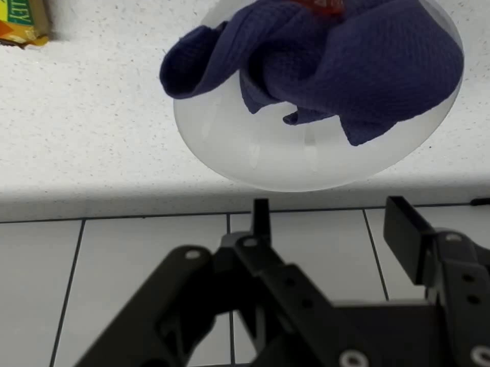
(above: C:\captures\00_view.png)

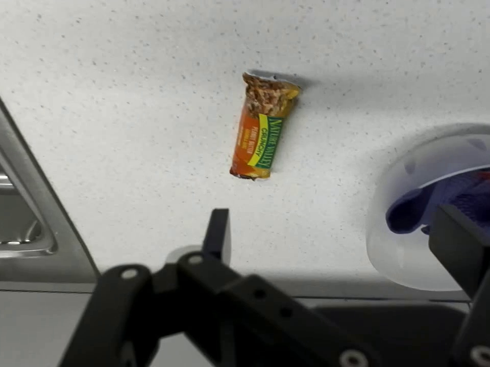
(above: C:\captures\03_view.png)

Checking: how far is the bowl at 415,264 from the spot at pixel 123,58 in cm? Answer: 39.0 centimeters
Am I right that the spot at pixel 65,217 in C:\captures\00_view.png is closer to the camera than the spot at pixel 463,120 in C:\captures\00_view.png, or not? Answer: no
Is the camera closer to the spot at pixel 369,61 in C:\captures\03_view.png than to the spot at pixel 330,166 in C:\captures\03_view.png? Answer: yes
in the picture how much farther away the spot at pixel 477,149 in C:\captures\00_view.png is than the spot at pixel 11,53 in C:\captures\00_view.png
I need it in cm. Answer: 13.6 centimeters
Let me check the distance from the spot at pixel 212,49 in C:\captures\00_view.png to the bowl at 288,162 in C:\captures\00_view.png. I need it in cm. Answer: 17.6 centimeters
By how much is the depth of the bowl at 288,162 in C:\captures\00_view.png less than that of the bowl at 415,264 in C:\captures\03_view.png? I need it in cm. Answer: 8.7 centimeters
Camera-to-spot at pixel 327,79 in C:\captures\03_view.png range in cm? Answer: 32.9 centimeters
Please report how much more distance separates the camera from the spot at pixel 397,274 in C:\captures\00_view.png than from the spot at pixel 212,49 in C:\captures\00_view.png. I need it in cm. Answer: 27.7 centimeters
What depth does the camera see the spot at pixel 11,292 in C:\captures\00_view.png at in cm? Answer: 46.4 centimeters
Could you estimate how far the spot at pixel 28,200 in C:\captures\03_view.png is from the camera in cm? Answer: 47.1 centimeters
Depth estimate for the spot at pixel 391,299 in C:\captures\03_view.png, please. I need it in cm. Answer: 58.4 centimeters
